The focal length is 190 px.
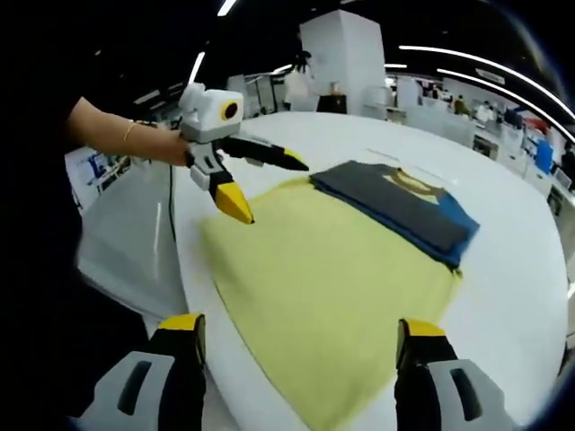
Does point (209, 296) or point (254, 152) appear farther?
point (254, 152)

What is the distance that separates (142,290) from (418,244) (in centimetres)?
35.9

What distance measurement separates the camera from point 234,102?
0.187m

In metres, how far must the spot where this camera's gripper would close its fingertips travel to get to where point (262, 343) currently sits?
0.085

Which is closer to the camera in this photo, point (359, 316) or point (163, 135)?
point (359, 316)

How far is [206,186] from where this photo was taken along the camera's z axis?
0.628 ft

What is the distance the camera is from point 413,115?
843 mm

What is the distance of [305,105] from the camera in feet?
5.098

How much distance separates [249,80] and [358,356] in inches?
229.36

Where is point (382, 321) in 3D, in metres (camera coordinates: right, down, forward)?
(0.086, 0.092, 0.163)

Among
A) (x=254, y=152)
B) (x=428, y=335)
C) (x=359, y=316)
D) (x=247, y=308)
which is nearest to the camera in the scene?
(x=428, y=335)

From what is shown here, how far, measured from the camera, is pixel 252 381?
0.447ft

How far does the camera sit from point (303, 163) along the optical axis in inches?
9.85

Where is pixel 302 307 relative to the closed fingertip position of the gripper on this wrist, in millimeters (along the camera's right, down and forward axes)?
(-6, 28, 64)

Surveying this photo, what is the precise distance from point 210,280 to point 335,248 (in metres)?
0.175

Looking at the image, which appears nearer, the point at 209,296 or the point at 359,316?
the point at 359,316

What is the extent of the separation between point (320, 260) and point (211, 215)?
0.244 m

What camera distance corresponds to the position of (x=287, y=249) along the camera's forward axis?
257 mm

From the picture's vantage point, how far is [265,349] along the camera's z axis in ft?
0.528

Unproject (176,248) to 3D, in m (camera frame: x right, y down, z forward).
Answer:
(-0.227, 0.035, 0.308)

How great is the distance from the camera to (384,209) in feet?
0.945

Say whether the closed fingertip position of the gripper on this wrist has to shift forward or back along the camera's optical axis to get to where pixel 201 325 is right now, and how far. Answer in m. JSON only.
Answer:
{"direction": "back", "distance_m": 0.041}

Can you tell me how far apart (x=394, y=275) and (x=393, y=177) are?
261mm

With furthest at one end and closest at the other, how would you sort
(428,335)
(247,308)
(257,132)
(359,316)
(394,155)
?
(257,132) > (394,155) > (247,308) > (359,316) > (428,335)

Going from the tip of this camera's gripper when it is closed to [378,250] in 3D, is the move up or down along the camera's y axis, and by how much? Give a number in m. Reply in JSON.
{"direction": "up", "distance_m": 0.028}

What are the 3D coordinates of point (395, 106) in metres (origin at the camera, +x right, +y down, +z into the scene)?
(1.354, -1.698, 1.960)

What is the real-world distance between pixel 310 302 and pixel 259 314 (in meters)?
0.058
